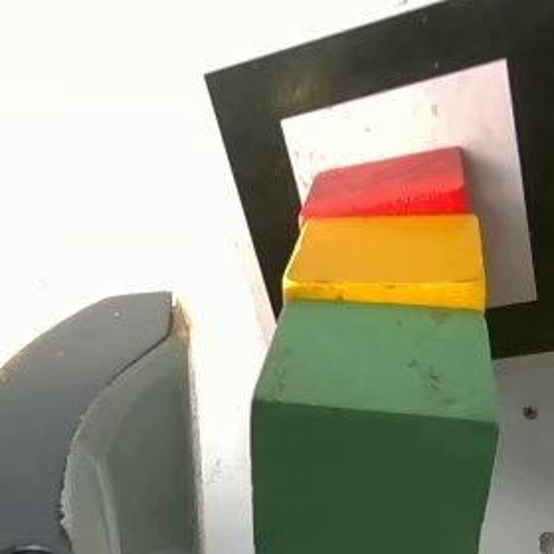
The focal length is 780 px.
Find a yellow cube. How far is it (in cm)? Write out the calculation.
Position in the image: (408, 260)
Edge pixels: (295, 252), (483, 263)
Apparent size = sqrt((483 - 295)^2 + (263 - 252)^2) = 188 px
Real size: about 4.0 cm
Depth = focal length * real size / apparent size = 780 * 4.0 / 188 = 16.6 cm
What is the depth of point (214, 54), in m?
0.218
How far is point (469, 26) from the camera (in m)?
0.198
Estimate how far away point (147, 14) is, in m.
0.218
